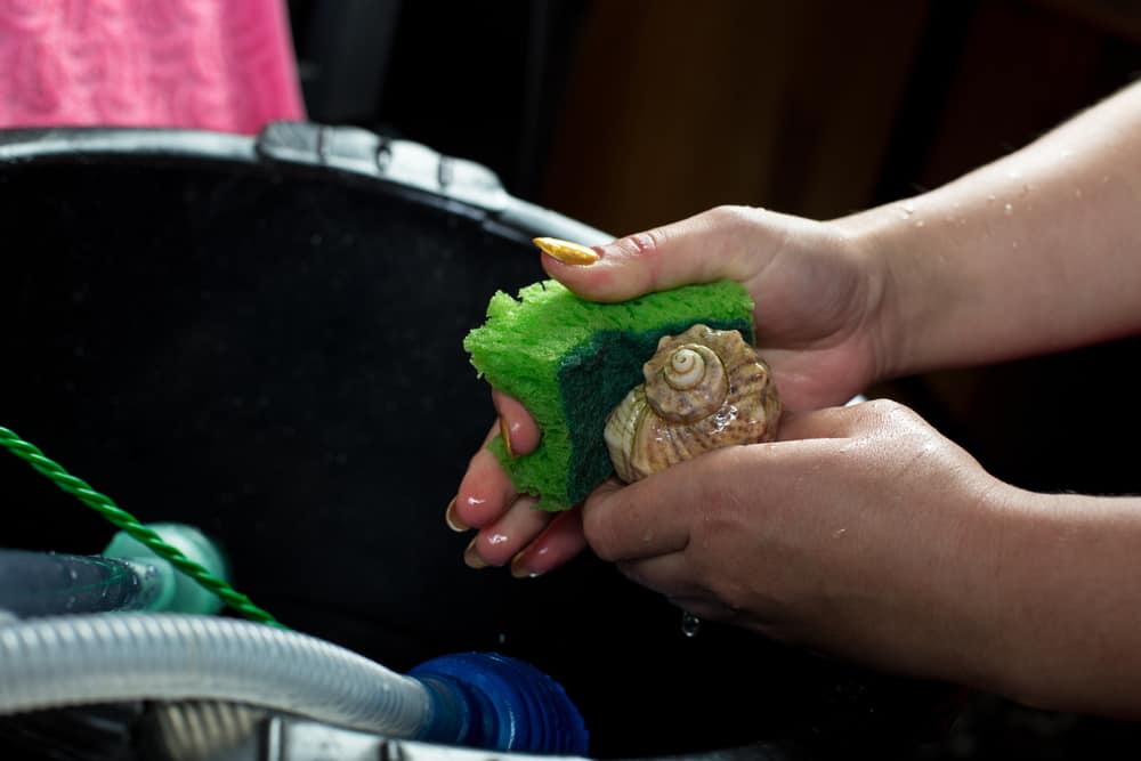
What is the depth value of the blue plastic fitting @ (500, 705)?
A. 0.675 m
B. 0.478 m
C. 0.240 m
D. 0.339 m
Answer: B
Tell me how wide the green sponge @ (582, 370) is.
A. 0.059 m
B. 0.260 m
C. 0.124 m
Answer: A
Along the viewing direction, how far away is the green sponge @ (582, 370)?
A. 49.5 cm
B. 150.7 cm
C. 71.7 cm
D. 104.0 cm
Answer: A
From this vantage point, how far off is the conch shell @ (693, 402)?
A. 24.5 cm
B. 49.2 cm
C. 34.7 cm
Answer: B
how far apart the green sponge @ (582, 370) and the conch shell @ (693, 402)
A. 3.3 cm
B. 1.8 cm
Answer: A
